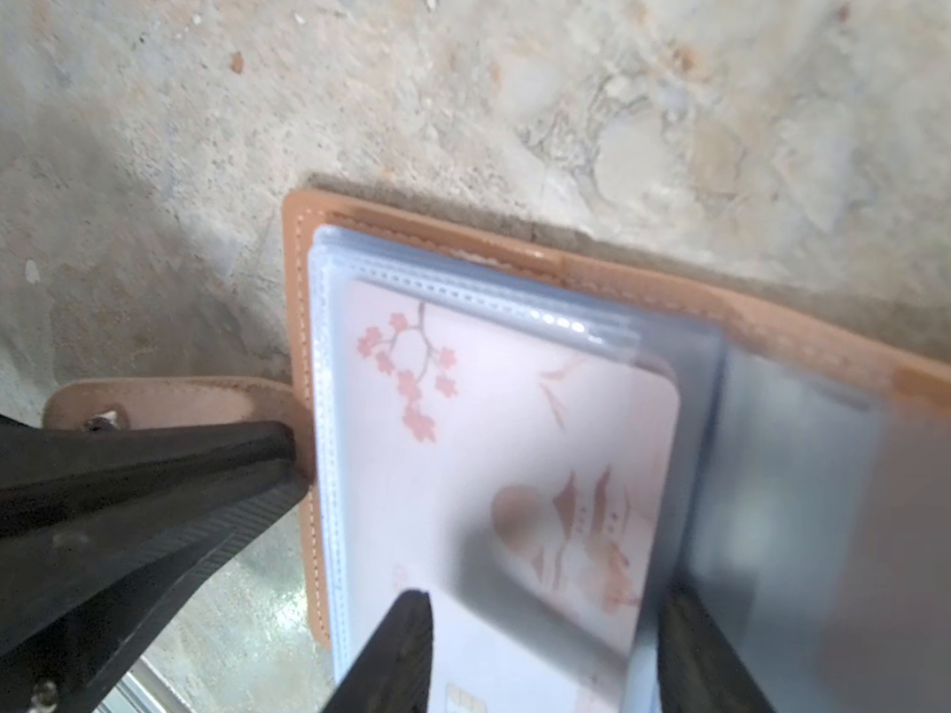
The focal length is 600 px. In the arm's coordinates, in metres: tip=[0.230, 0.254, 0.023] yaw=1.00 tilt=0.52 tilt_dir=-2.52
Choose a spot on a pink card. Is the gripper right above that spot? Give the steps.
Pink card: pixel (502, 436)
Spot straight below the gripper: (555, 597)
Error right in the image ≈ -0.010 m
Error up in the image ≈ 0.026 m
Image right, in the arm's axes = (cos(yaw), sin(yaw)) = (cos(1.00), sin(1.00)) = (0.540, 0.841)
Image up, in the arm's axes = (-sin(yaw), cos(yaw)) = (-0.841, 0.540)
Move = error right × image right + error up × image up = -0.010 × (0.540, 0.841) + 0.026 × (-0.841, 0.540) = (-0.027, 0.006) m
Goal = tip + move = (0.230, 0.254) + (-0.027, 0.006) = (0.203, 0.260) m
Length of the move = √((-0.027)² + 0.006²) = 0.028 m
Lined up (within 0.02 m)? 0.028 ≥ 0.02, so no
